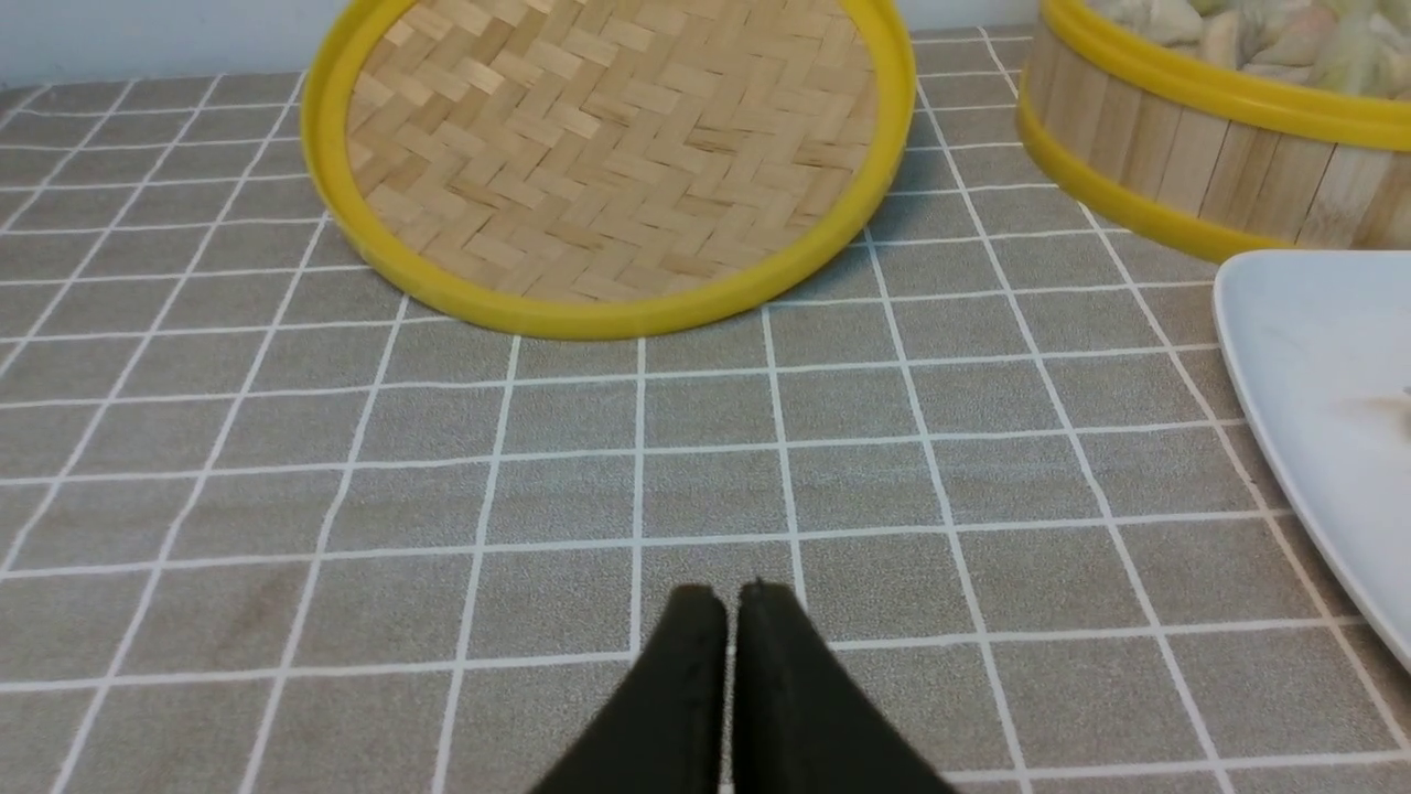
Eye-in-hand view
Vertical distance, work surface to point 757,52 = 0.041 m
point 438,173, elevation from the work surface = 0.023 m
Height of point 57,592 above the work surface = 0.000 m
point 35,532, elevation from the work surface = 0.000 m
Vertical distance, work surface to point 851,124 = 0.033 m
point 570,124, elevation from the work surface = 0.024 m
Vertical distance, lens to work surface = 0.231 m
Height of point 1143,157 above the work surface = 0.032 m
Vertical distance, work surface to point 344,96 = 0.044 m
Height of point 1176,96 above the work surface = 0.060 m
